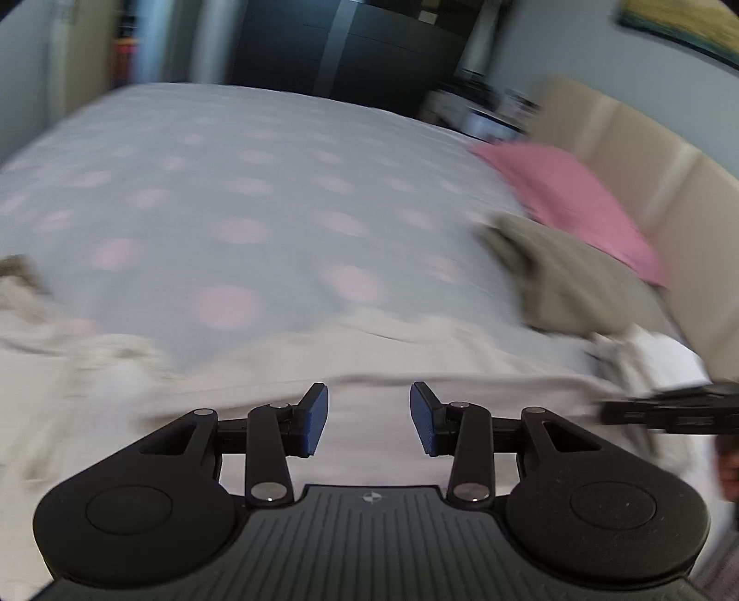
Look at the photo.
The spot at (493,151) from the spot at (190,107), distance (m)?
Answer:
1.102 meters.
Where along the depth axis is the spot at (96,192), counting from the camera (m)?
Answer:
0.431 meters.
When you look at this picture and think about how far things are from the camera, which would you say is nearer, the spot at (572,414) or the spot at (190,107)?
Answer:
The spot at (572,414).
The spot at (79,342) is how far from the camera (m)?
Answer:
0.248 meters.
